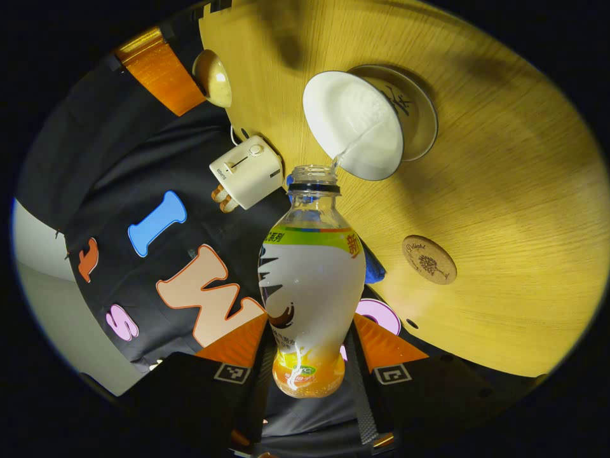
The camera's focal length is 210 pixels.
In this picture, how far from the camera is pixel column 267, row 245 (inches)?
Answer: Its depth is about 3.6 in.
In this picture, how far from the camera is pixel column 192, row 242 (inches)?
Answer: Its depth is about 22.3 in.
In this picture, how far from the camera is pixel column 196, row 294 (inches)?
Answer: Its depth is about 20.5 in.
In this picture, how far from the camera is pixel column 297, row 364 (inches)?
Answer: Its depth is about 3.7 in.
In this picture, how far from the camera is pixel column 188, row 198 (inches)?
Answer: Its depth is about 24.0 in.
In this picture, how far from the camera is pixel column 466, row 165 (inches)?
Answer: Its depth is about 4.0 in.
